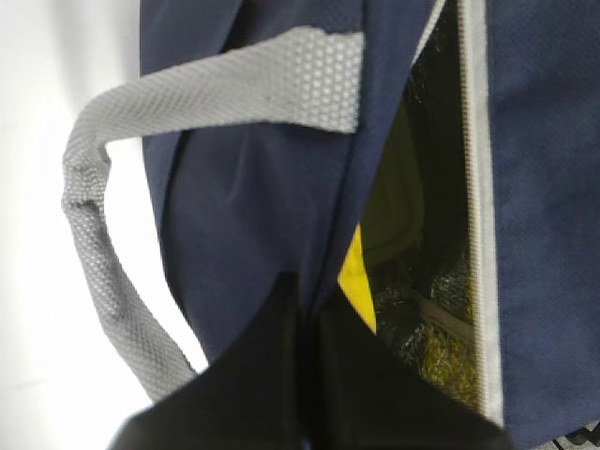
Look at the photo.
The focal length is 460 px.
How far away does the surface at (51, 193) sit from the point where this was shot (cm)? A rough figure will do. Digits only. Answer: 31
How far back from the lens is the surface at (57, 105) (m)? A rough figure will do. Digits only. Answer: 0.30
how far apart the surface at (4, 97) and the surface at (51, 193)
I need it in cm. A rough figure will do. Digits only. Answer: 7
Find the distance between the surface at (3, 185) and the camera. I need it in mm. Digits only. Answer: 303
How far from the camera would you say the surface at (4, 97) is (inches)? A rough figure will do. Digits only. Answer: 12
